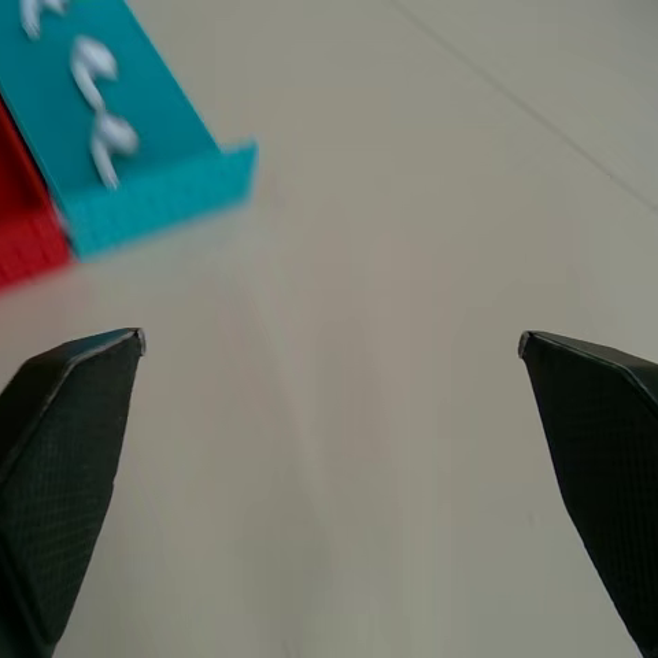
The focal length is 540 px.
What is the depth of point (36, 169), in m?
0.23
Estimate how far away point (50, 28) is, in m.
0.28
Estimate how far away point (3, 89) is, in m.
0.25
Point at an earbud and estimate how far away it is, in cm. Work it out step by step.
Location: (93, 62)
Edge pixels: (73, 73), (117, 73)
Size in pixels = 117 − 73 = 44 px
Real size ≈ 2.1 cm
Distance = focal length × real size / size in pixels = 540 × 2.1 / 44 = 25.8 cm
